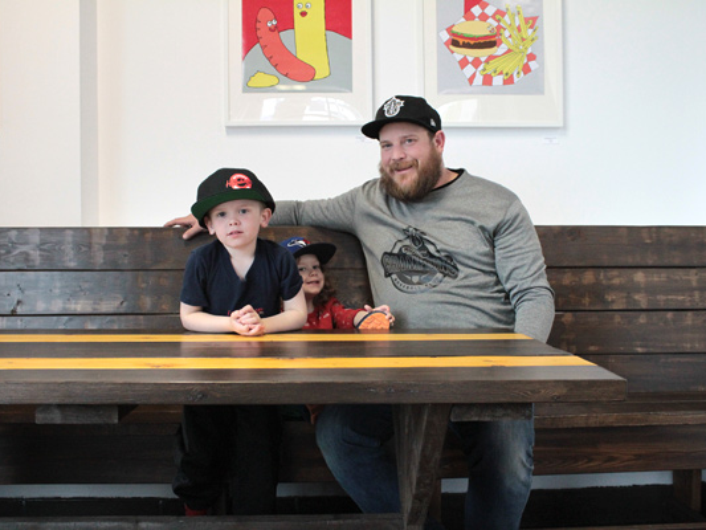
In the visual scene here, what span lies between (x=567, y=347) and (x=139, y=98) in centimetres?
192

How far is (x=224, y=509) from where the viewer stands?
176cm

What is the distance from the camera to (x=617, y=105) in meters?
2.67

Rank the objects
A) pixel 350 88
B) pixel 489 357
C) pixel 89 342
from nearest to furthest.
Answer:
pixel 489 357 → pixel 89 342 → pixel 350 88

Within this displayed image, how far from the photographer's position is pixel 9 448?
197cm

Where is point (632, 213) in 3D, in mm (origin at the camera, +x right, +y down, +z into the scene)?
(1184, -216, 2693)

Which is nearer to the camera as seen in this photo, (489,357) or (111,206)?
(489,357)

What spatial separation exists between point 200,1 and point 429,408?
6.91 feet

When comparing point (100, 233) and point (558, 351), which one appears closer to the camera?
point (558, 351)

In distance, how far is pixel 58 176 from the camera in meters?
2.51

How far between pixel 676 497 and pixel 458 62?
1.89 m

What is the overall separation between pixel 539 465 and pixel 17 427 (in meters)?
1.56

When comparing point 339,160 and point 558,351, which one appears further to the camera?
point 339,160

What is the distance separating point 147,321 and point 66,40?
116 centimetres

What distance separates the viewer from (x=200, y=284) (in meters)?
1.71

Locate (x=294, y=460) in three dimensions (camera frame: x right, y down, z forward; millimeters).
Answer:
(-166, 559, 1846)

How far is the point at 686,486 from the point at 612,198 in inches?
45.8

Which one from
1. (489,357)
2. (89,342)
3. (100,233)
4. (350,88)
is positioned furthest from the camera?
(350,88)

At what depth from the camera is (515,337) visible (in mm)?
1511

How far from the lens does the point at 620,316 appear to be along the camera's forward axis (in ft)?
7.38

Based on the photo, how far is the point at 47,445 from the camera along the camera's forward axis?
6.50ft

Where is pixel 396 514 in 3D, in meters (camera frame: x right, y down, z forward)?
(0.10, 0.55, 1.41)

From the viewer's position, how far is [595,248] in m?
2.26
